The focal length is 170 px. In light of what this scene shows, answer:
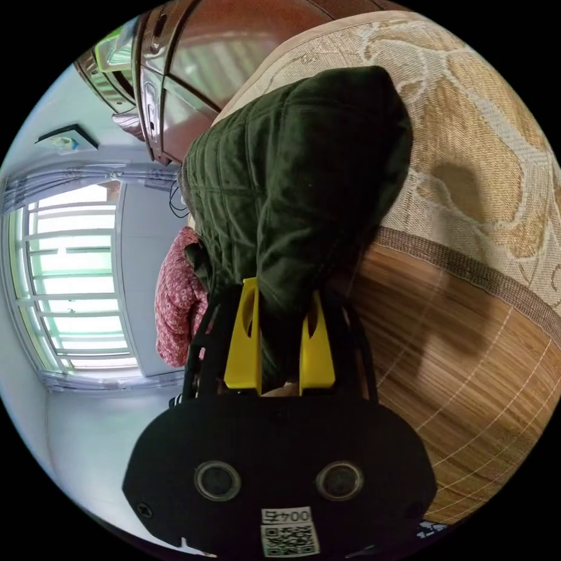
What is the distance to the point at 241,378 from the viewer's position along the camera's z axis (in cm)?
6.1

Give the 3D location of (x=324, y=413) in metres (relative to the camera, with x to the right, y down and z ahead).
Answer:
(0.014, 0.042, 0.043)

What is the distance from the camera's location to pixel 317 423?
0.040 m

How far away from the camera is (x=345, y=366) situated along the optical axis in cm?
6.5

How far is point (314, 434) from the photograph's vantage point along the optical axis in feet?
0.123

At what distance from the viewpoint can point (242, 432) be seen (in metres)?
0.038

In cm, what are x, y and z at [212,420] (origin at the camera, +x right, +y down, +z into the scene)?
(-2.2, 4.4, 4.0)

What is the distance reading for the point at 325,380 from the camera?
60mm

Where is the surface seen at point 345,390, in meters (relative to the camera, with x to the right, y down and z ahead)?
(0.026, 0.044, 0.057)

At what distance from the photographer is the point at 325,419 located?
41 mm

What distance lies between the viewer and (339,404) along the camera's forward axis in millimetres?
45
